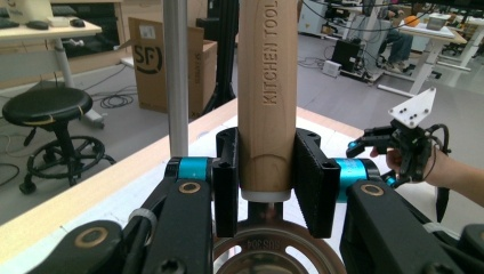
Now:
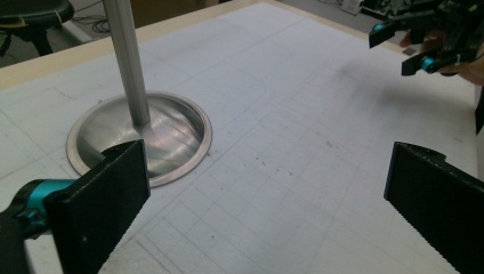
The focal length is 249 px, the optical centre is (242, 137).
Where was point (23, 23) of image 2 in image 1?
[51, 119]
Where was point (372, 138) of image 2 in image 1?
hidden
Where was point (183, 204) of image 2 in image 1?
out of view
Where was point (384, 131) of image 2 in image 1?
hidden
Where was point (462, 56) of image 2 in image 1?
[413, 177]
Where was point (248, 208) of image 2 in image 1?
out of view
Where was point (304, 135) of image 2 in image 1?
hidden
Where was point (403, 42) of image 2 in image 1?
[372, 154]
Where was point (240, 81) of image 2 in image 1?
hidden
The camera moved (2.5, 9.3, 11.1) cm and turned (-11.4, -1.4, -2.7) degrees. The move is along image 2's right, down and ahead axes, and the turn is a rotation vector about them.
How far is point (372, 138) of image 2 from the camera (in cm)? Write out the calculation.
In image 1: hidden, so can't triangulate
Depth by eye ~ 32.3 cm
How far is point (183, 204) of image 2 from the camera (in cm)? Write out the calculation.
In image 1: out of view, so can't triangulate
Depth by eye ~ 22.0 cm
